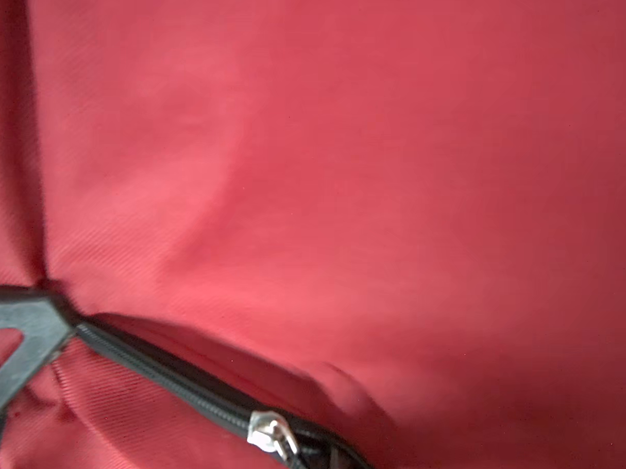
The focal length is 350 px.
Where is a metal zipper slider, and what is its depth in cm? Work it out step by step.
Pixel: (270, 435)
Endpoints: (249, 422), (297, 444)
Size in the image = √((297 - 249)² + (444 - 422)²) = 53 px
Real size ≈ 1.5 cm
Distance from the camera = focal length × real size / size in the image = 350 × 1.5 / 53 = 9.9 cm
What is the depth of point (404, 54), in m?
0.076
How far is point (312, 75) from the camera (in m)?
0.081
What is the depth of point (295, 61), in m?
0.081
